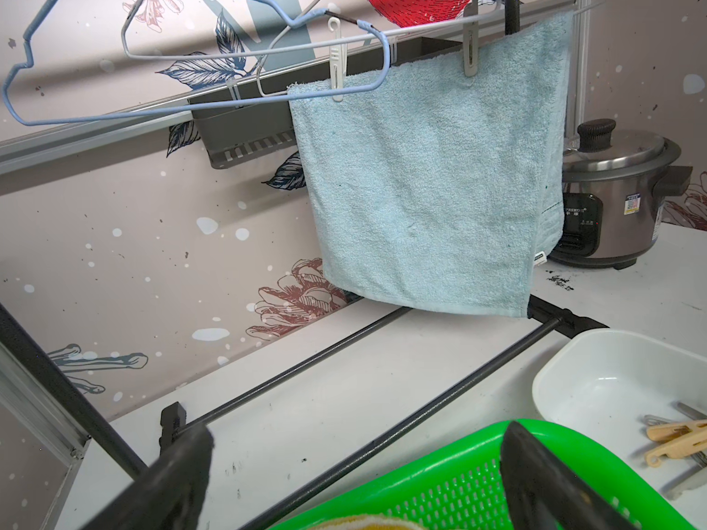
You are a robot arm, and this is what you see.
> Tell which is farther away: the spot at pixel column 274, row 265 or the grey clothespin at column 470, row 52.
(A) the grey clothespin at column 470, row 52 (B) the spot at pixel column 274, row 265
B
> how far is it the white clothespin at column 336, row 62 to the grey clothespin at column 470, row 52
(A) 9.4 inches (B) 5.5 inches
B
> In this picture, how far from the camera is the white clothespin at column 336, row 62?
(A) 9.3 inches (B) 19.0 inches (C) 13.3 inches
C
